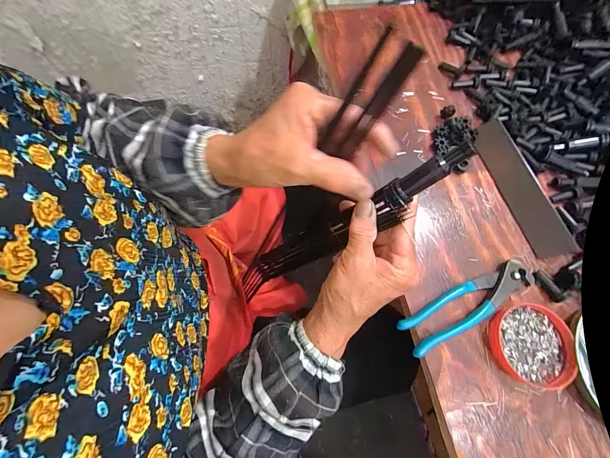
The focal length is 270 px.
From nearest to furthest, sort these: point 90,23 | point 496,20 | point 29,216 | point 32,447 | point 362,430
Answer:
point 32,447 < point 29,216 < point 496,20 < point 90,23 < point 362,430

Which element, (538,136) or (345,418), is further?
(345,418)

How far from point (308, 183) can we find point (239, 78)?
2.536ft

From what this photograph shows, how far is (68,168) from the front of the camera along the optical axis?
18.4cm

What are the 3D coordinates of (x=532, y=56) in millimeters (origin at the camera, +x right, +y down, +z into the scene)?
(369, -280, 438)

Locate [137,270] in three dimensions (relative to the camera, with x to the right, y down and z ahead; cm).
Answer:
(-12.3, 3.1, 19.8)

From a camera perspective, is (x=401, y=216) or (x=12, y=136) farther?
(x=401, y=216)

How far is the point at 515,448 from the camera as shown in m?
0.259

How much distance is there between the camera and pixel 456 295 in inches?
11.62

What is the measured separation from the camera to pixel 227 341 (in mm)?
353

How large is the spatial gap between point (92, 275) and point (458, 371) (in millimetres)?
334

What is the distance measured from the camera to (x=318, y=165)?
194 millimetres

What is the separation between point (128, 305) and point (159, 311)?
1.62 inches

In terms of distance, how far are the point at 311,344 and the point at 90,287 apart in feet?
0.561

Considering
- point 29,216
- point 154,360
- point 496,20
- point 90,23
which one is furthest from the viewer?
point 90,23

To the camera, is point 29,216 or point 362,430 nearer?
point 29,216

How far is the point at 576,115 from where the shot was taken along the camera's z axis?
0.388m

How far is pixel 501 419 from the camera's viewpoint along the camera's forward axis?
0.265 m

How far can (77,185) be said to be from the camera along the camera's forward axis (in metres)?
0.185

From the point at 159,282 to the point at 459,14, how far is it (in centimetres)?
61.9

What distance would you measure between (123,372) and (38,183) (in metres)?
0.127

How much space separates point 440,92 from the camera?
0.414 m

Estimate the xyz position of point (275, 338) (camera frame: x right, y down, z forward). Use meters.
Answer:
(-0.027, 0.100, 0.247)
